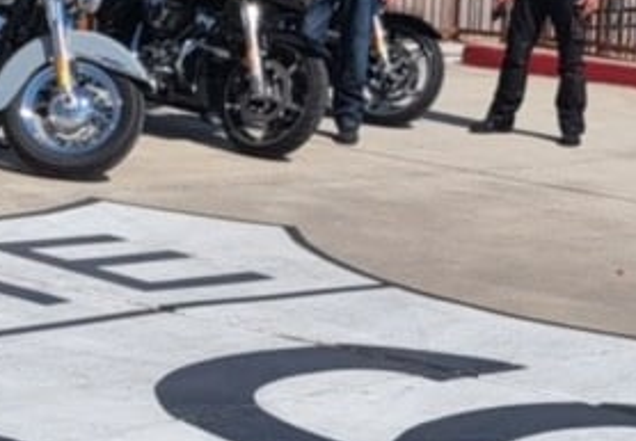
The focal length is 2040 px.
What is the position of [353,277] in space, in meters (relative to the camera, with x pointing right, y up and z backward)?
(0.14, -0.23, -8.15)

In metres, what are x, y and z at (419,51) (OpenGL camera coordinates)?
(0.63, 1.05, -12.71)

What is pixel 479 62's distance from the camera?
17.2m

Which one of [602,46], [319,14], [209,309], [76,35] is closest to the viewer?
[209,309]

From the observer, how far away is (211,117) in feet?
36.2

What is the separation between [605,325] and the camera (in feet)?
25.0

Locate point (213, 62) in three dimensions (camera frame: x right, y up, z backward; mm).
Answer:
(-559, 848, -10925)

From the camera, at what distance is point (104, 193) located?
9607mm

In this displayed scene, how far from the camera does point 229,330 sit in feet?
23.3

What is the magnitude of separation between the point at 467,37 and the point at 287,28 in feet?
28.1

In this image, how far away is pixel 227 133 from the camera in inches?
437

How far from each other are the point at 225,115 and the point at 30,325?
13.6 feet

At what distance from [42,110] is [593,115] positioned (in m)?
5.35

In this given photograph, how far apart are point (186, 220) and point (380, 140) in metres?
3.15

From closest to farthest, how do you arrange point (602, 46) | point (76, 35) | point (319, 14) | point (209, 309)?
point (209, 309), point (76, 35), point (319, 14), point (602, 46)

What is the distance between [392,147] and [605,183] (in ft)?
4.51

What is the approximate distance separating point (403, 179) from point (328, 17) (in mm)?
1282

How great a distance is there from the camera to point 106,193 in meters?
9.61

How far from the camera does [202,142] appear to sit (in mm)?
11436

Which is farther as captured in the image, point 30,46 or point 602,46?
point 602,46

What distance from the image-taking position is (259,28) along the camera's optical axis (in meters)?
10.6

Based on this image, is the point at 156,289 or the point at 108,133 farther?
the point at 108,133

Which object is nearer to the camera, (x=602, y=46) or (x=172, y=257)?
(x=172, y=257)
